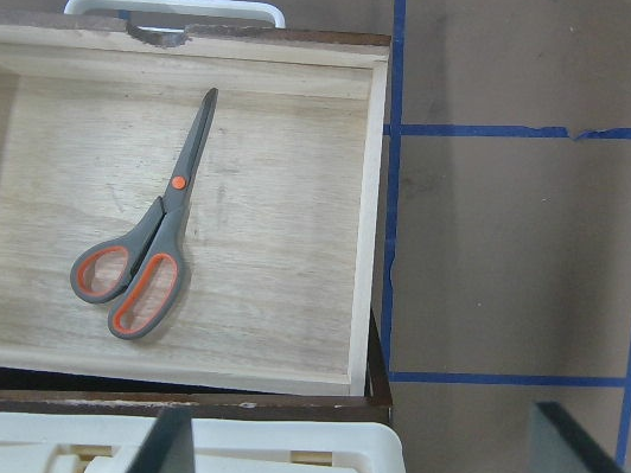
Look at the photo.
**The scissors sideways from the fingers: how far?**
left: 147 mm

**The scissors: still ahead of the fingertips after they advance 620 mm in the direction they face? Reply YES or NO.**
NO

